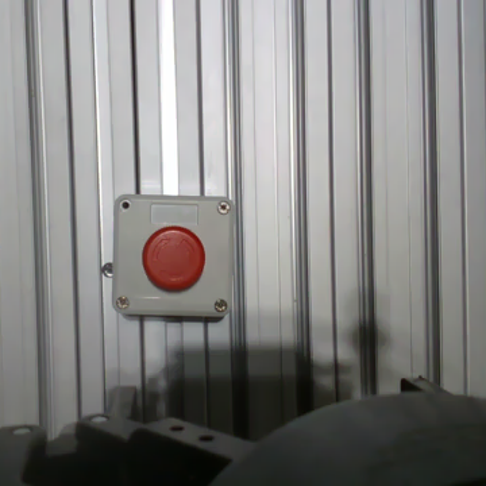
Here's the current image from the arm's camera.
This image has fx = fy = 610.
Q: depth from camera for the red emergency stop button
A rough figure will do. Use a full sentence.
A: The scene depth at the red emergency stop button is 335 millimeters.
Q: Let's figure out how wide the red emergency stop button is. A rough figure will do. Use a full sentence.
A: From the image, the width of the red emergency stop button is estimated at 33 millimeters.
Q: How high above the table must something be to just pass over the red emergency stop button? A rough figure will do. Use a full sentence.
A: The top of the red emergency stop button is 91 millimeters above the table.
